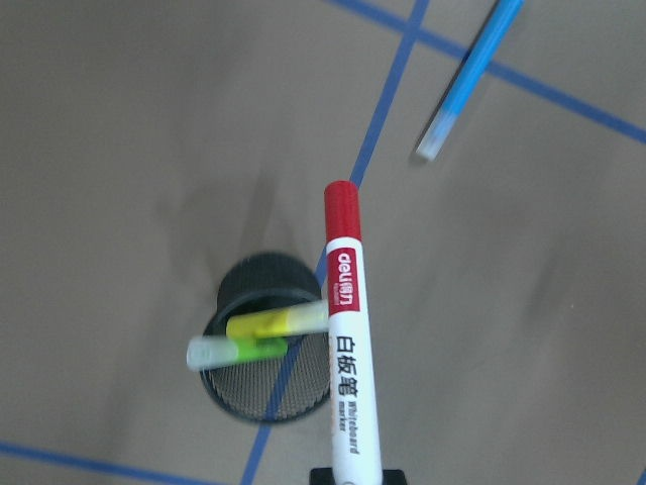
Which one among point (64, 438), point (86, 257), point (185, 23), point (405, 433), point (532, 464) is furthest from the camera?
point (532, 464)

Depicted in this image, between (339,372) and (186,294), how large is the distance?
236mm

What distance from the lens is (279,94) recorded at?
1.113ft

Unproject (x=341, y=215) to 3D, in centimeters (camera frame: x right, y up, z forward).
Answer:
(0.8, 1.2, 19.0)

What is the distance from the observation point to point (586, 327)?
16.66 inches

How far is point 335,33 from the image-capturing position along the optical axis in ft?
1.10

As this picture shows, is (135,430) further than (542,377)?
No

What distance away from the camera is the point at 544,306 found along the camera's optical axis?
1.350 feet

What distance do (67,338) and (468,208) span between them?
33.1 centimetres

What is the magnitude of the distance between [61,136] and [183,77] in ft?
0.31

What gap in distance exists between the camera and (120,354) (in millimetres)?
367

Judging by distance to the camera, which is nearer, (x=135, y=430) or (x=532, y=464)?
(x=135, y=430)

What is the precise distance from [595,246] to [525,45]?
0.589ft

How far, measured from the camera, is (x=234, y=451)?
40.1 cm

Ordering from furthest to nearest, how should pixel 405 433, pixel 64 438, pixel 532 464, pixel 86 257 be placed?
pixel 532 464
pixel 405 433
pixel 64 438
pixel 86 257

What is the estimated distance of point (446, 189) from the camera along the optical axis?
1.227ft

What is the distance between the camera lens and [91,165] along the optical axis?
0.33 m

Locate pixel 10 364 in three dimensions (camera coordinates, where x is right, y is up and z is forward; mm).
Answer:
(-239, -92, 357)

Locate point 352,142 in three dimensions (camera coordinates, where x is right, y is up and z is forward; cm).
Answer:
(2.2, 7.7, 35.5)

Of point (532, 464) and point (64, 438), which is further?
point (532, 464)

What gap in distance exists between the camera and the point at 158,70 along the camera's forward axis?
12.79 inches

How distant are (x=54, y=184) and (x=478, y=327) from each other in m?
0.35

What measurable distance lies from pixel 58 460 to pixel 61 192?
0.718 ft
